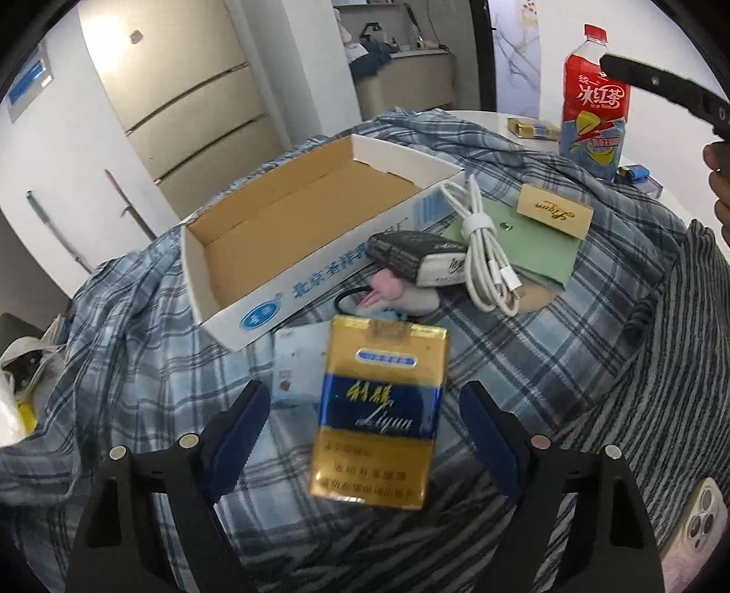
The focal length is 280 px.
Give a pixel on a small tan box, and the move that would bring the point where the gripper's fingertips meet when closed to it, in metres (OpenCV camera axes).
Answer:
(555,212), offset (0.132, -0.101, 0.024)

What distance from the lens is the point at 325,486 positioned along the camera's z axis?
93mm

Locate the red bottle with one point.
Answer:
(593, 101)

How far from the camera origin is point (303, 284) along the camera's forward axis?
18.9cm

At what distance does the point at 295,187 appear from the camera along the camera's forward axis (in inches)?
12.67

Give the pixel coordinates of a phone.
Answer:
[698,529]

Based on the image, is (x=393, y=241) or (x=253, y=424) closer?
(x=253, y=424)

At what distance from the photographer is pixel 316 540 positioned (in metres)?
0.109

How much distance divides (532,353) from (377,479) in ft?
0.393

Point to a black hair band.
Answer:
(351, 297)

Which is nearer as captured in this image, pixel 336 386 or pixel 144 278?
pixel 336 386

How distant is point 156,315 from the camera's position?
0.798 ft

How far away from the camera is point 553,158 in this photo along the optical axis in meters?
0.209

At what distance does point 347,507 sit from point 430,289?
0.431 ft

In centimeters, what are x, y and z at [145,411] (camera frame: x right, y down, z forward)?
(-17.5, 8.2, 16.1)

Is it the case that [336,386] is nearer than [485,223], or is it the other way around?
[336,386]

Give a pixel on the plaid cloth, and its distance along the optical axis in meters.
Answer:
(151, 365), 0.201 meters

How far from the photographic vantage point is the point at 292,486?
13.1 cm

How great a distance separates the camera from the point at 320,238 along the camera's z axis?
25.3 centimetres

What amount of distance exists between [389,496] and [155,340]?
0.259 metres

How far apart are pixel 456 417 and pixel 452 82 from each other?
204.2cm

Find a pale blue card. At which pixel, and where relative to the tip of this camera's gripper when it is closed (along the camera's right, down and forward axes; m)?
(294, 365), offset (-0.039, -0.003, 0.020)

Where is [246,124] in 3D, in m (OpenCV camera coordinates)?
(-0.470, -0.727, 0.864)
